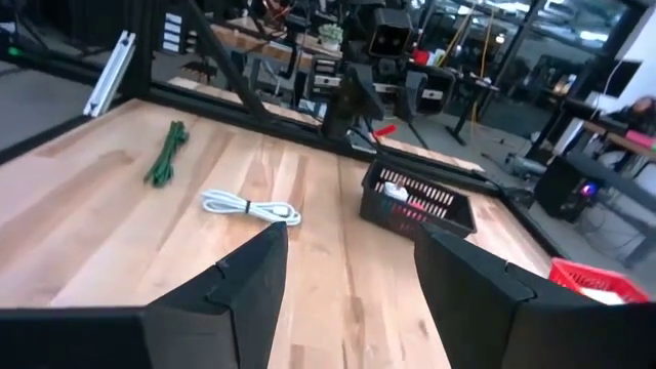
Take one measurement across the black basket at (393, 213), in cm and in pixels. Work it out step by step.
Physical size ≈ 14.8 cm
Edges: (363, 187), (475, 231)
Size in pixels = √((475 − 363)² + (231 − 187)²) = 120 px
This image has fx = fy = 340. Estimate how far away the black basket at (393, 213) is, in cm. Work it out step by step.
Depth = focal length × physical size / size in pixels = 340 × 14.8 / 120 = 41.9 cm
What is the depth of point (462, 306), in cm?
7.9
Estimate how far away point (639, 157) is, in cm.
312.5
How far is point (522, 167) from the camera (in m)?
3.666
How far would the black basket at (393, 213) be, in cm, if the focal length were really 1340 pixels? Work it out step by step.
Depth = focal length × physical size / size in pixels = 1340 × 14.8 / 120 = 165.3 cm
